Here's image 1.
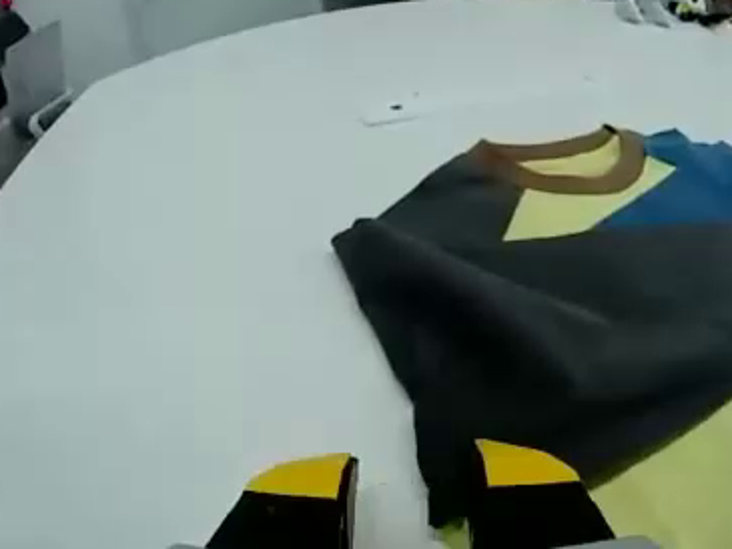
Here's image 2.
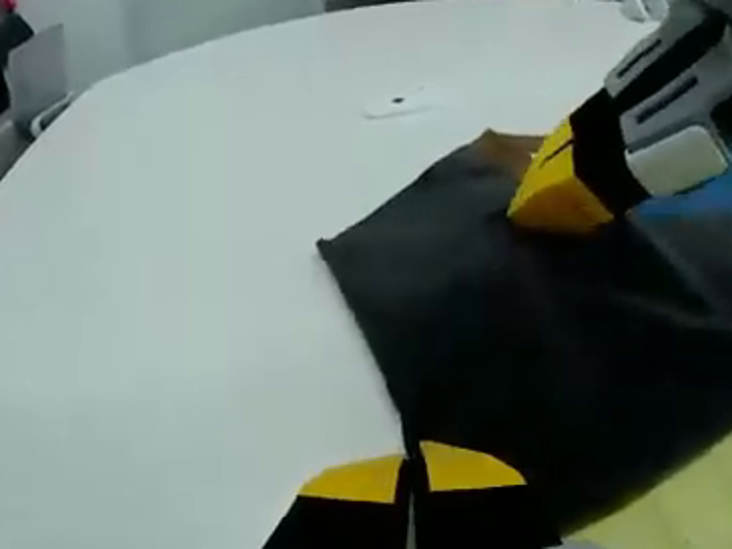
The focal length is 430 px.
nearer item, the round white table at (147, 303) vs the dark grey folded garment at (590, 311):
dark grey folded garment
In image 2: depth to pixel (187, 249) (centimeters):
22.0
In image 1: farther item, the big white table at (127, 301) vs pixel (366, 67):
pixel (366, 67)
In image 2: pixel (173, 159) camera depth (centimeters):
31.3
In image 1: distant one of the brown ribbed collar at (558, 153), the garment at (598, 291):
brown ribbed collar
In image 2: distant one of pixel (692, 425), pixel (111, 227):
pixel (111, 227)
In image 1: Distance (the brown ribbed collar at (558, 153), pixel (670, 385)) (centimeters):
18.5
